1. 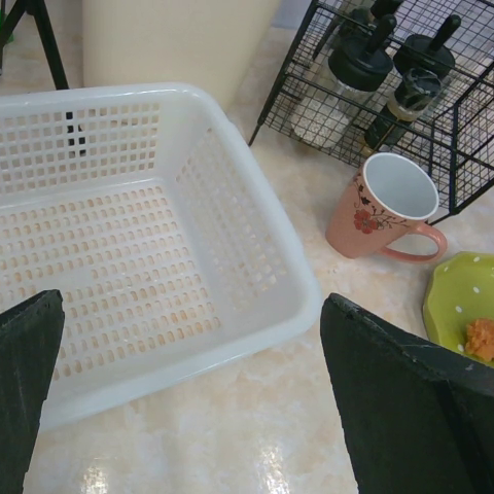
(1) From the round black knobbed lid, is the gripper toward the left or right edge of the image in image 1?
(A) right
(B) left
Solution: (B)
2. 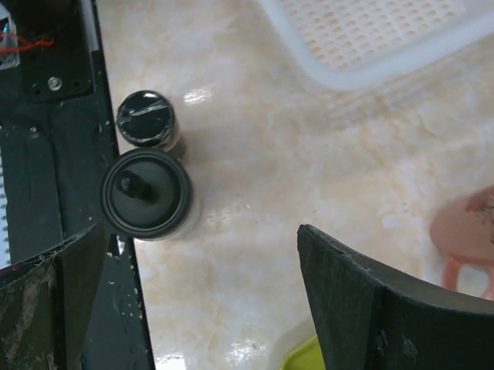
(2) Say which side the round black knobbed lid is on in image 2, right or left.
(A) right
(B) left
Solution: (B)
